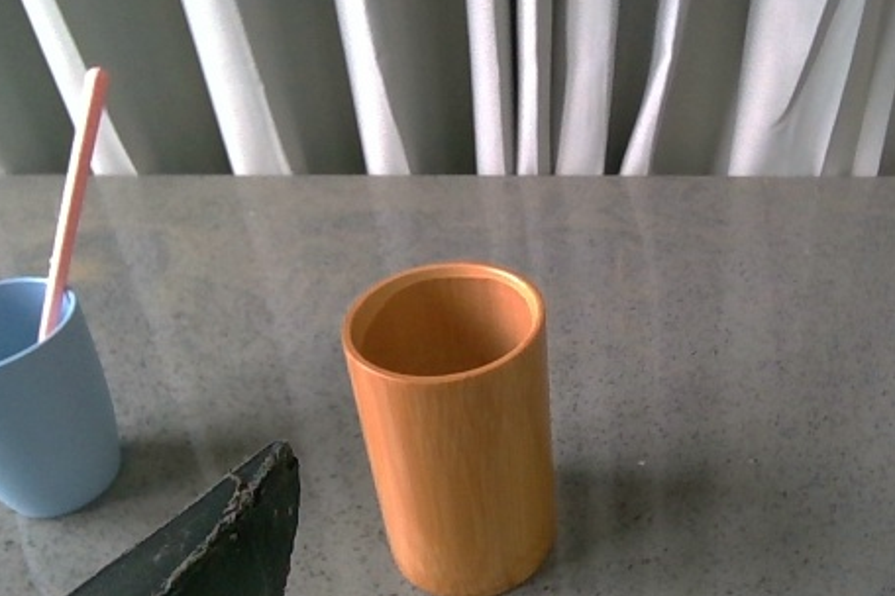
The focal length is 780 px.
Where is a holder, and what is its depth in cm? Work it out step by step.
Pixel: (452, 424)
Edge pixels: (363, 437), (549, 427)
Size in pixels = sqrt((549 - 363)^2 + (437 - 427)^2) = 186 px
True size: about 7.5 cm
Distance from the camera = focal length * true size / size in pixels = 780 * 7.5 / 186 = 31.5 cm
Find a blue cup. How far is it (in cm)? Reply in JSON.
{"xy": [26, 395], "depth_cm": 34.3}
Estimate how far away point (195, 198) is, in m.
0.682
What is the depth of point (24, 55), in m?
0.697
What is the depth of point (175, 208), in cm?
66.9
